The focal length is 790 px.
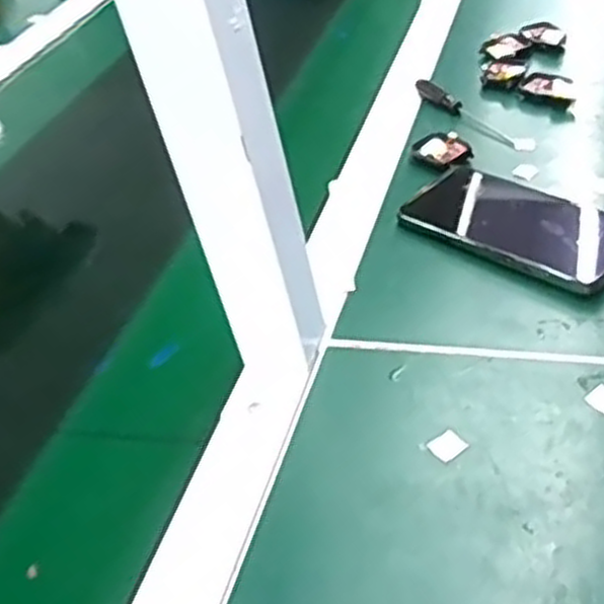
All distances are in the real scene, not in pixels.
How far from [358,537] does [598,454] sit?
0.428 feet

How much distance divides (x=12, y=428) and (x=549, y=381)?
1.147 metres

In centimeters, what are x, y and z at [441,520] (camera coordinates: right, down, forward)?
(7.0, 10.8, 38.3)

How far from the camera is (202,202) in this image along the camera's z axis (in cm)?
41.4

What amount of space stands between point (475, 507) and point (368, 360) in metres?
0.122

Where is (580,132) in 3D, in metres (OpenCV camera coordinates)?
(0.235, -0.143, 0.637)

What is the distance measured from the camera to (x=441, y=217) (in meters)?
0.558

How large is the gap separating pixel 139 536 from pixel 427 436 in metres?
0.197

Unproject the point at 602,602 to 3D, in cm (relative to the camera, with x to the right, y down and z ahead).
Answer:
(13.4, 13.4, 33.2)

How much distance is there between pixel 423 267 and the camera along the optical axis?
0.529 m

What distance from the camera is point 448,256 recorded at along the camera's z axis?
20.92 inches

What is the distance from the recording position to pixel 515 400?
1.403 feet

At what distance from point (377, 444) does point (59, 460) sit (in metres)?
0.187

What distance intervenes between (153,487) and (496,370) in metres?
0.224

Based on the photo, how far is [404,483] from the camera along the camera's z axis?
1.331 ft

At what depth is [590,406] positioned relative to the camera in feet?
1.360

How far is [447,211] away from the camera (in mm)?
562

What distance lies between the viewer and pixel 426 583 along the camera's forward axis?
1.178 feet
